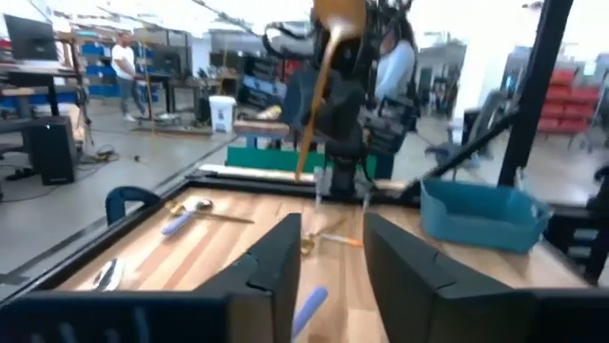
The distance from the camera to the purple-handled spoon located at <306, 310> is 15in.
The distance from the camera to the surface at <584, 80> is 178in.
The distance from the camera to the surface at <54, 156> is 116in.
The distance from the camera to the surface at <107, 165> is 141in.
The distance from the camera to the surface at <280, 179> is 31in.
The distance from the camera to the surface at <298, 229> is 4in.
